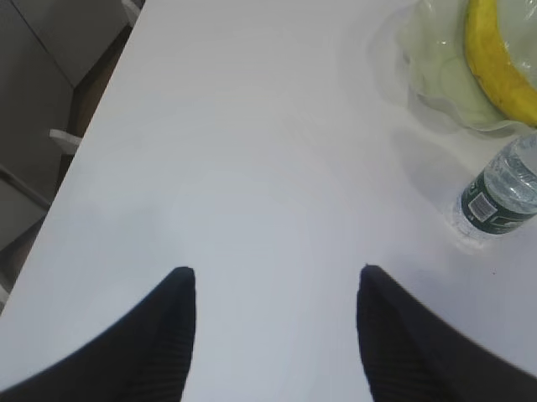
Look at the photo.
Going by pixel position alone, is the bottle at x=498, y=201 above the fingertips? Yes.
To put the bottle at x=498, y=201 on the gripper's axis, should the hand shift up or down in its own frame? Down.
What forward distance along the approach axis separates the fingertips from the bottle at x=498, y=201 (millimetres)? 231 millimetres.
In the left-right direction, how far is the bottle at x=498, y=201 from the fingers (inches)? Right 7.7 inches.
